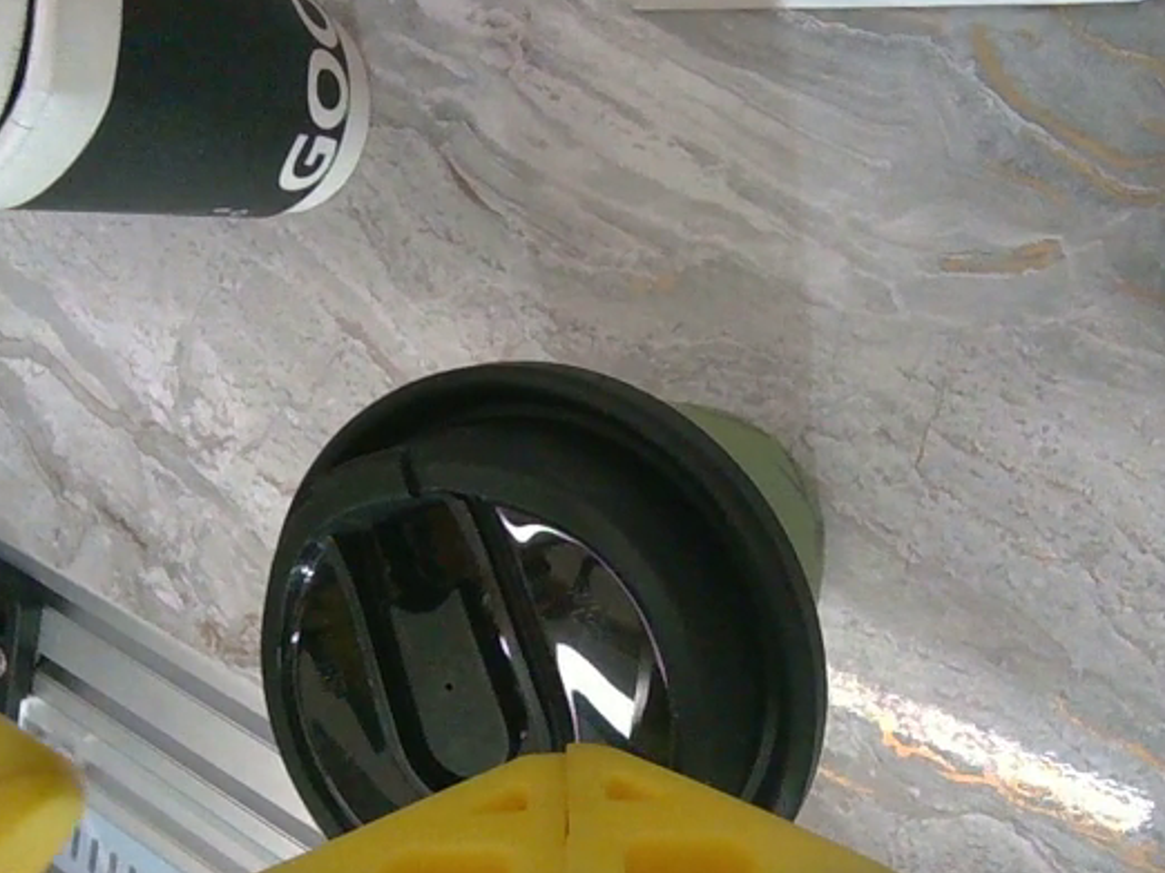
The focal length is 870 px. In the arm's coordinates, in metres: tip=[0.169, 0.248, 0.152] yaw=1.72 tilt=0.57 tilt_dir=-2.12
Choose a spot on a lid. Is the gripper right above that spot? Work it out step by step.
Lid: pixel (541, 597)
Going straight down, the gripper lands at: (622, 738)
Gap right in the picture ~ -0.011 m
Gap up in the picture ~ 0.017 m
Picture right, in the arm's axes = (cos(yaw), sin(yaw)) = (cos(1.72), sin(1.72)) = (-0.149, 0.989)
Picture up, in the arm's axes = (-sin(yaw), cos(yaw)) = (-0.989, -0.149)
Move = gap right * picture right + gap up * picture up = -0.011 * (-0.149, 0.989) + 0.017 * (-0.989, -0.149) = (-0.015, -0.013) m
Target = tip + move = (0.169, 0.248) + (-0.015, -0.013) = (0.154, 0.235) m
Distance to move = sqrt((-0.015)**2 + (-0.013)**2) = 0.01985 m
Lined up (within 0.02 m)? 0.01985 < 0.02, so yes
